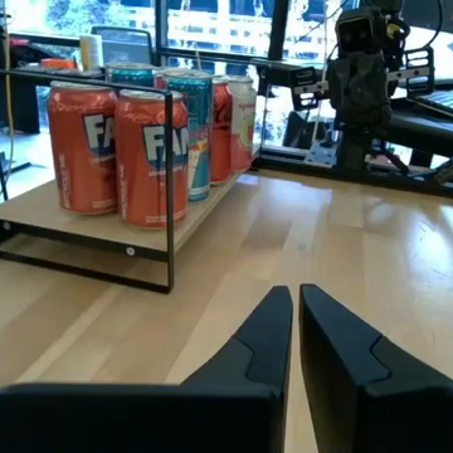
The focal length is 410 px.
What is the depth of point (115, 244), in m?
0.364
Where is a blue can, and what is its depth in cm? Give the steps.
Pixel: (128, 73)
Edges: (105, 71), (154, 75)
Size in pixels = sqrt((154 - 105)^2 + (75 - 71)^2) = 49 px
Real size: about 5.0 cm
Depth = focal length * real size / size in pixels = 410 * 5.0 / 49 = 41.8 cm
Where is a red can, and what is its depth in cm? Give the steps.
Pixel: (81, 106)
Edges: (82, 84), (82, 213)
Size in pixels = 213 - 84 = 129 px
Real size: about 11.7 cm
Depth = focal length * real size / size in pixels = 410 * 11.7 / 129 = 37.2 cm
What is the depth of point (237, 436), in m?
0.036
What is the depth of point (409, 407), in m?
0.045
